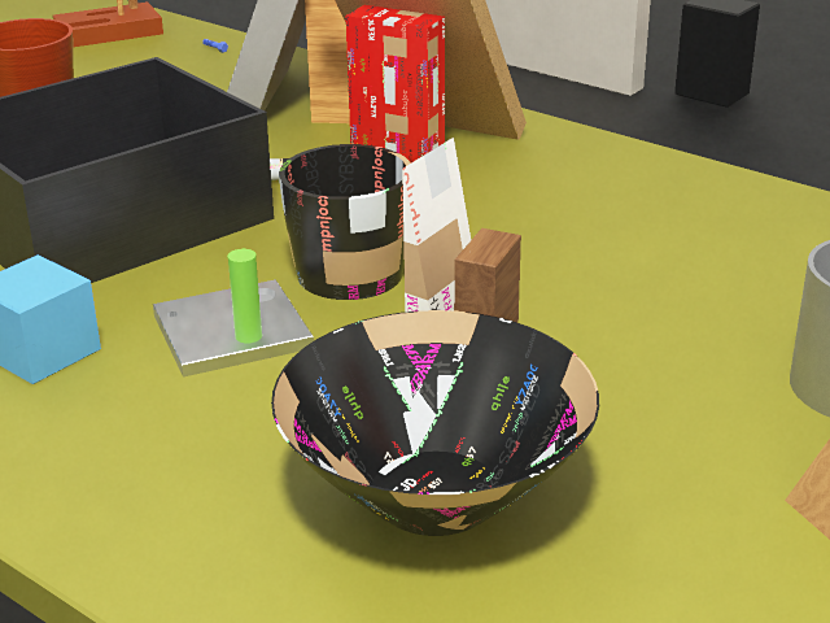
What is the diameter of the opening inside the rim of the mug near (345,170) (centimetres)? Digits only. 8.3
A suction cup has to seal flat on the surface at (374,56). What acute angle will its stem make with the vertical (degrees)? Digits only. 90
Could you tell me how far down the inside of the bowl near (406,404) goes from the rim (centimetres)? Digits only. 6.3
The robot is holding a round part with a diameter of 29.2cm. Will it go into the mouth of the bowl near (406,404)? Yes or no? no
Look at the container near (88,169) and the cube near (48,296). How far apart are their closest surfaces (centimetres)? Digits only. 3.4
